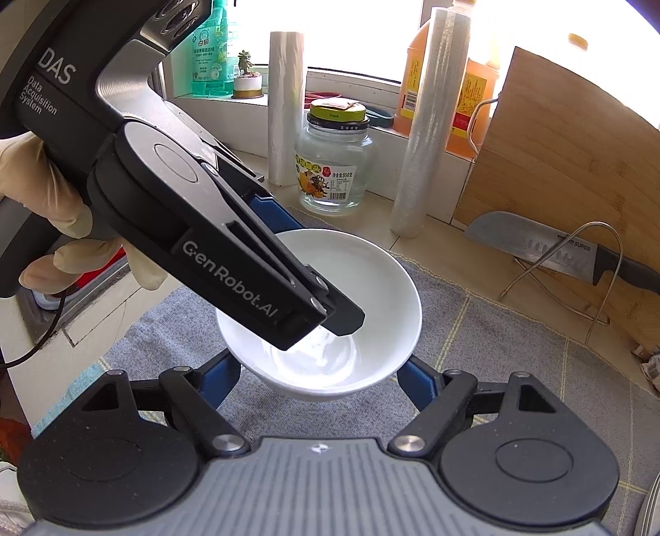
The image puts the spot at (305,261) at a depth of 18.2 centimeters.
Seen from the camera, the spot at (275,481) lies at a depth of 4.4 centimeters.
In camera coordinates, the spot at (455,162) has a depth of 37.7 centimeters.
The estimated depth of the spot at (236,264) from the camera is 7.6 centimeters.
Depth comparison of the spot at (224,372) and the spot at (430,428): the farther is the spot at (224,372).
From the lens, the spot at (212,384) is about 10.9 centimeters away.
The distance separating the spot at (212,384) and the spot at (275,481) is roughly 7.3 centimeters.
